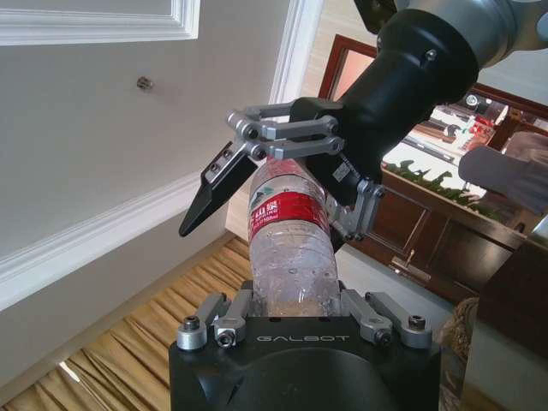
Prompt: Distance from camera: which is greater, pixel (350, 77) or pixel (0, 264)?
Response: Pixel (350, 77).

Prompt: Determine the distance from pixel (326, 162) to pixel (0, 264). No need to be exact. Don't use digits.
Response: One hundred ninety centimetres.

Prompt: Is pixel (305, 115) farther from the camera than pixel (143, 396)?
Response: No.

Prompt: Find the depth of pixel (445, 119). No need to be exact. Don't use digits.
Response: Two hundred twenty-five centimetres.

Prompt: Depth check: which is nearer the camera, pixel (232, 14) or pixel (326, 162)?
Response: Pixel (326, 162).

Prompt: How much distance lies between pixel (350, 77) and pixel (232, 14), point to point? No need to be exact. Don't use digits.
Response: One hundred five centimetres.

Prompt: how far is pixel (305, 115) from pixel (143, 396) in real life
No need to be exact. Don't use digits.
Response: Two hundred thirty-four centimetres.

